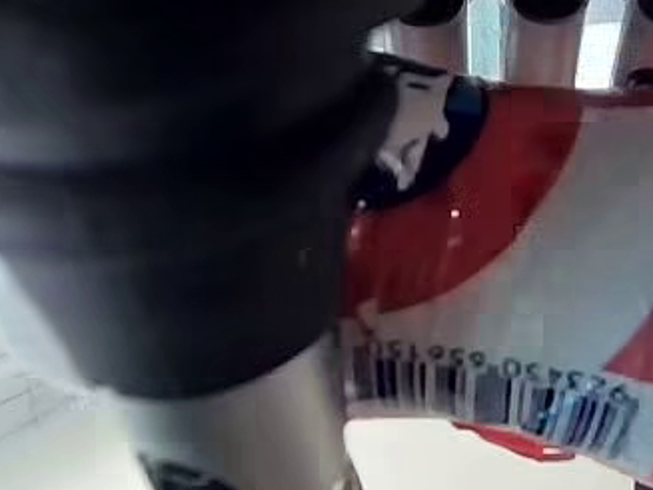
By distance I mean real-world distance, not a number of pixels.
A straight line from point x=394, y=175 to point x=160, y=473 would be 0.050 m long.
Between point x=178, y=107 and point x=394, y=175, the one that lies farther from the camera is point x=394, y=175.
The distance separating point x=334, y=329 and point x=588, y=361 is roughly 0.038 m.
